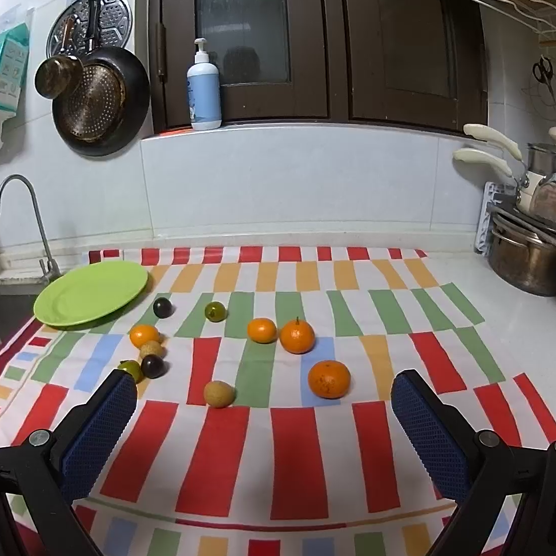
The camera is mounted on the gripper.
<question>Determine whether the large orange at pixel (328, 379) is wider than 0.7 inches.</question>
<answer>Yes.</answer>
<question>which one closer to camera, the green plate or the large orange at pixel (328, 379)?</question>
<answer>the large orange</answer>
